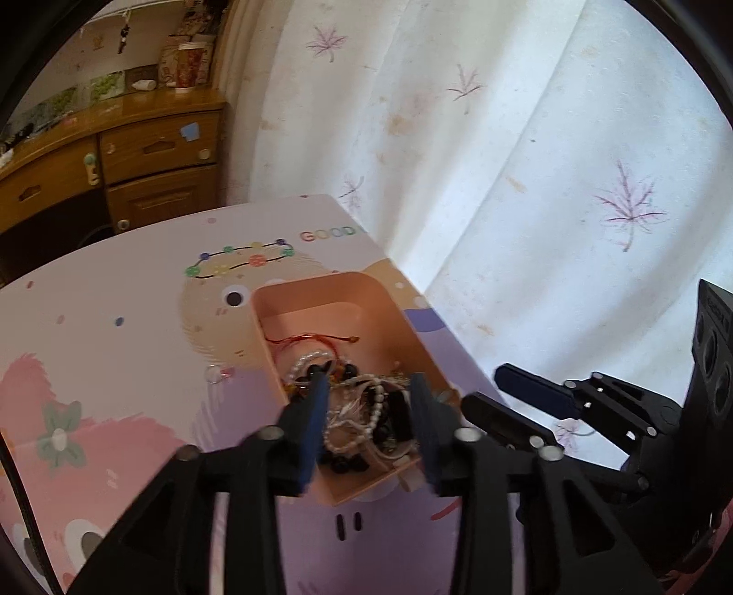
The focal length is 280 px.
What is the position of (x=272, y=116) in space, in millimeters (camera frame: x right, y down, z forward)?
(-142, -299, 343)

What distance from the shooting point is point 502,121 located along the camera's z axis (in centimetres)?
23.9

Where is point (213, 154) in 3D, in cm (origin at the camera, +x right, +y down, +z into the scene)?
(-40.5, -41.6, 59.0)

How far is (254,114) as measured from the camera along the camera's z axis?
38.3 cm

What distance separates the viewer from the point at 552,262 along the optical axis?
200mm

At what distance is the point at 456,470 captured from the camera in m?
0.064

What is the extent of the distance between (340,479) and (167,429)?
14.2 centimetres

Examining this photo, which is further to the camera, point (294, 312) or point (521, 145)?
point (294, 312)

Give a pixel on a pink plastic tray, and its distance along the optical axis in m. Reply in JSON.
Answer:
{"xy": [321, 293], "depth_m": 0.273}

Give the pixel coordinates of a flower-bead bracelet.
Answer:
[243,261]

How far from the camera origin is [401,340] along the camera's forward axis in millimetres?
263

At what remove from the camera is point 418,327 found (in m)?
0.318

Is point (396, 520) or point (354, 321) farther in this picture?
point (354, 321)

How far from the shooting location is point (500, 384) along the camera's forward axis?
0.512 ft

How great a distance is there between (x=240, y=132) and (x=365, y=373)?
1.817 ft

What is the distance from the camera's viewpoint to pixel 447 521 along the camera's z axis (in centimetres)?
18.9

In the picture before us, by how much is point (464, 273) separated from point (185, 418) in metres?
0.295

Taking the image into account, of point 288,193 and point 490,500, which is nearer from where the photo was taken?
point 490,500

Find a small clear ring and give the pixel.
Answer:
(213, 373)

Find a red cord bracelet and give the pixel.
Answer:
[317, 338]

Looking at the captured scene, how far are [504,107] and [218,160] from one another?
2.298ft

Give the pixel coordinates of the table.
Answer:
(115, 366)
